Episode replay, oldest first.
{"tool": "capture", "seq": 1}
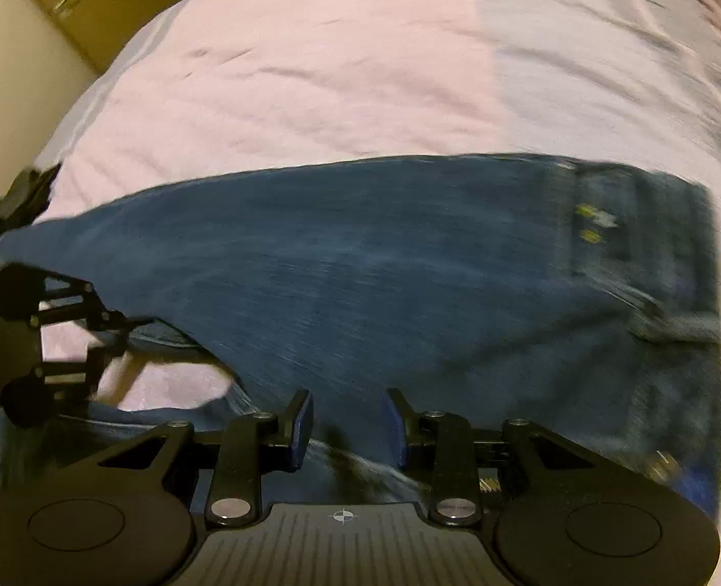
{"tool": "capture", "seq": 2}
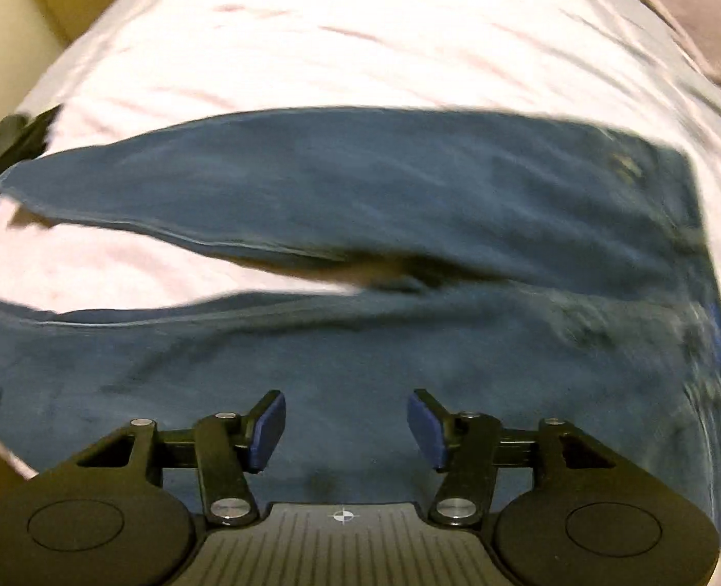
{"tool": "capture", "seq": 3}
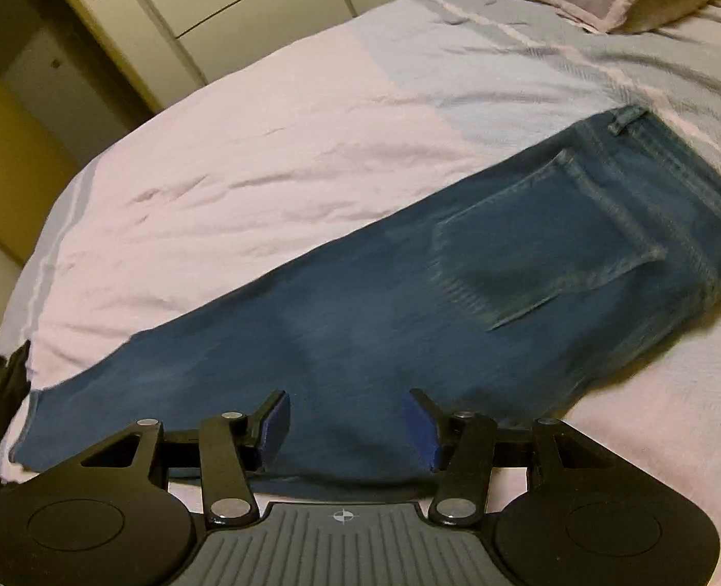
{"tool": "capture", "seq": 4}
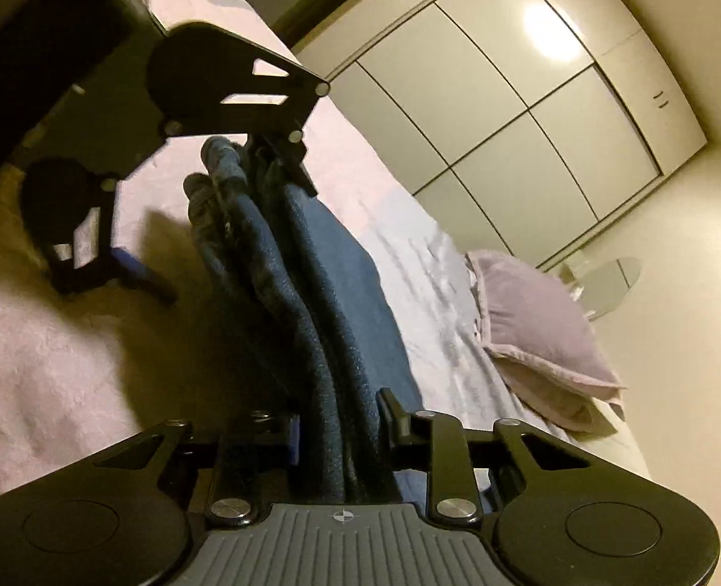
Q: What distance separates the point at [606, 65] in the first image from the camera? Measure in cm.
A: Roughly 27.2 cm.
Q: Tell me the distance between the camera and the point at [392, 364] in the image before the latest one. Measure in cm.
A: Roughly 28.1 cm.
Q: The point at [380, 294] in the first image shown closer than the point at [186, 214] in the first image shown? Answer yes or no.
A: Yes.
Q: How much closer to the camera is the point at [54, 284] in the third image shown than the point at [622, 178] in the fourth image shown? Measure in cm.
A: 112.6 cm.
